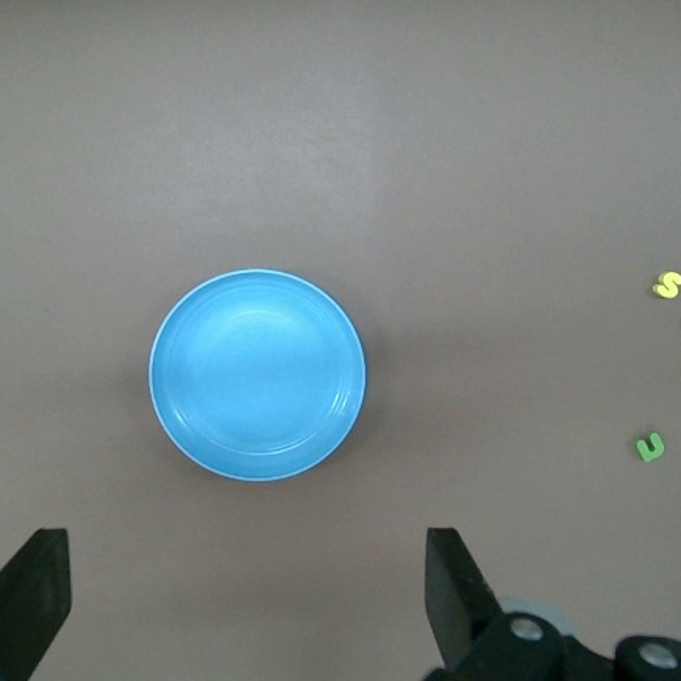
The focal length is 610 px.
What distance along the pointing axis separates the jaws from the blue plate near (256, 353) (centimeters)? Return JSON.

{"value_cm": 40.8}

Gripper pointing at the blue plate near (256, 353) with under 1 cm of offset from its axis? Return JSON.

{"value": false}

